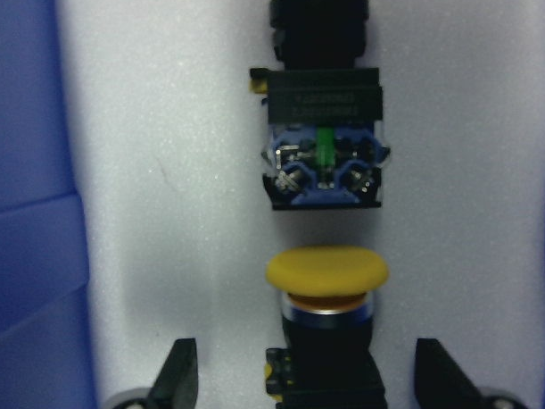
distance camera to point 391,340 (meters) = 0.156
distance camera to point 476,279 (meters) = 0.152
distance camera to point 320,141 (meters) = 0.117
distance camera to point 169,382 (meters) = 0.119
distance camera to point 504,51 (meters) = 0.141
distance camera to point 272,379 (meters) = 0.133
